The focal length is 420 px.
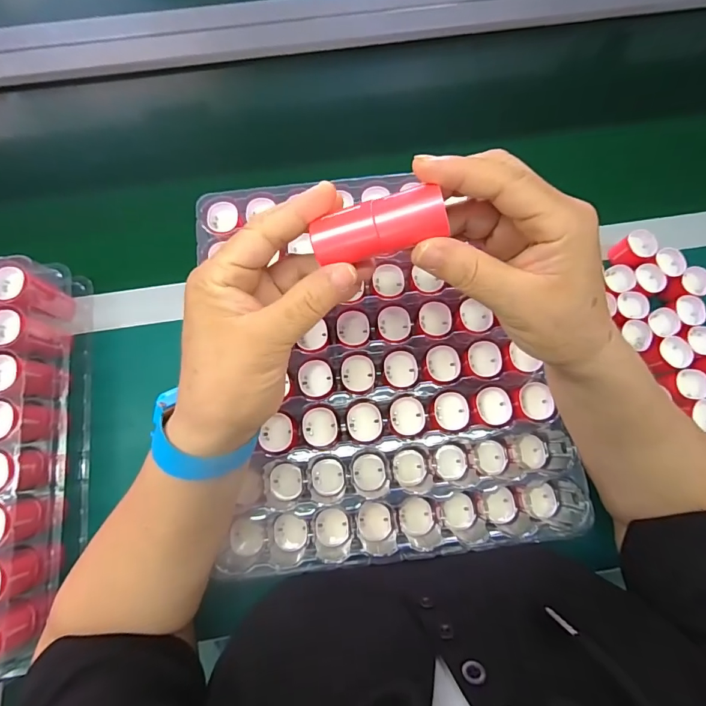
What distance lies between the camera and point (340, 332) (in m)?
0.37

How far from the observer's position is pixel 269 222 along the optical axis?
0.733ft

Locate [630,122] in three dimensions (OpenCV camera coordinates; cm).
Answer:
(53.5, -44.5, 79.1)

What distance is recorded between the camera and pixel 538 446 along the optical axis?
380mm

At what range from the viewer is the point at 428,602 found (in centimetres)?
27.2

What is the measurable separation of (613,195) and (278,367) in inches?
35.32

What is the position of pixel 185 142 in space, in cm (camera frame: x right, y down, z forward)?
(-46.1, -58.2, 115.4)

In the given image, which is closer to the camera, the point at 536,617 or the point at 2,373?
the point at 536,617

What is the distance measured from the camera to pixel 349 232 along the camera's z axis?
0.22 metres

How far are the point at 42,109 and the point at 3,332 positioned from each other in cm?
98.0

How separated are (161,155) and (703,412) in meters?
1.32

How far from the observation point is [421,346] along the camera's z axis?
1.168ft

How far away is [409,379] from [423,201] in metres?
0.18

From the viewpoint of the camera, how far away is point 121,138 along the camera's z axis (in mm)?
1124

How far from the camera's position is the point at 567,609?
0.25 metres

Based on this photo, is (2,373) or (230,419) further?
(2,373)

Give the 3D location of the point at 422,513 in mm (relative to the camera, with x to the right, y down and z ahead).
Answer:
(61, 141, 370)

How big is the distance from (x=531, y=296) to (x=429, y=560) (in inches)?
8.29

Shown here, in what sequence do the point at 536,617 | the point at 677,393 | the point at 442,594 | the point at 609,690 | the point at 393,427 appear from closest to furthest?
the point at 609,690 → the point at 536,617 → the point at 442,594 → the point at 393,427 → the point at 677,393

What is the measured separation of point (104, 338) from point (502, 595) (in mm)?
422

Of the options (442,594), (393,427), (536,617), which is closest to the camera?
(536,617)

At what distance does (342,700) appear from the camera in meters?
0.22
